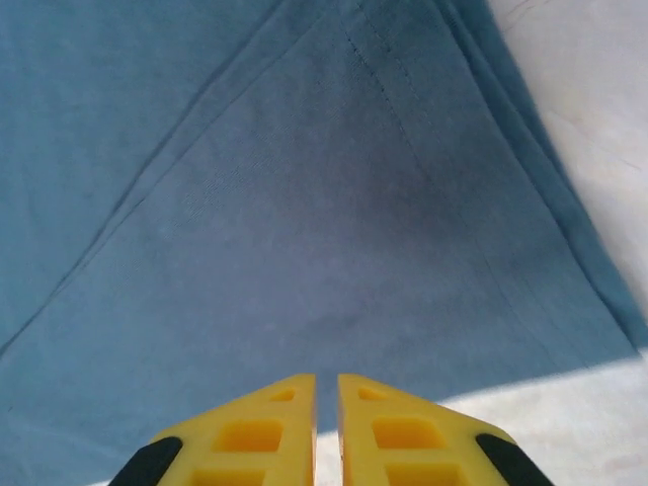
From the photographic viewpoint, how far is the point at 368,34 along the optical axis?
0.10m

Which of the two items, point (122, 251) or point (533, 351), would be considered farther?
point (122, 251)

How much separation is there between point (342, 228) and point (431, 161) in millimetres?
33

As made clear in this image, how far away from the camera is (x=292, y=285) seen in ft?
0.46

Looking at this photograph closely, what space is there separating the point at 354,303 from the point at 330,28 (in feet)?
0.27

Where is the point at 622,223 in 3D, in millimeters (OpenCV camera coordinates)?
(73, -5, 95)

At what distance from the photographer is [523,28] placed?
0.281 ft

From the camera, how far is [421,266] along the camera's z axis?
11.8 cm

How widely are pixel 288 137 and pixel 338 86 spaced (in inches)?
0.83

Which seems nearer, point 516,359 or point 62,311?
point 516,359

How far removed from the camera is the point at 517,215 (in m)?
0.10

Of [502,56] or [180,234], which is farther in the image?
[180,234]

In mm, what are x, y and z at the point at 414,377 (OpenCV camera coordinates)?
(33, 46, 137)

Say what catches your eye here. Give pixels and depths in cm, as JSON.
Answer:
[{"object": "hem", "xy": [543, 371], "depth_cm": 11.8}]

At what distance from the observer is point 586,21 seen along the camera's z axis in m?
0.08

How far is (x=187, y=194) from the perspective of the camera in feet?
0.46

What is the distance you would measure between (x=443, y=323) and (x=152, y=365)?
141mm

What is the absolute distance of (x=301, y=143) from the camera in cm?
11.6
